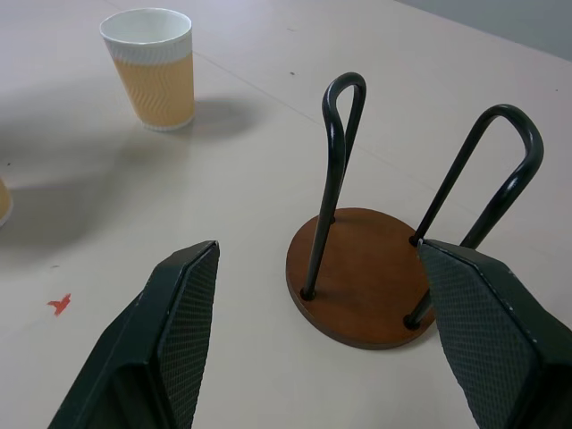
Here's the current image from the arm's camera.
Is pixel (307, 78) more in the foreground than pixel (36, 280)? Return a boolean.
false
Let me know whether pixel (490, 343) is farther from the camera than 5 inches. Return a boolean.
false
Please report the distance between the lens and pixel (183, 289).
around 3 inches
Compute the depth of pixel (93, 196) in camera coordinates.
around 11 inches
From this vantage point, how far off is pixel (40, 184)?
around 11 inches
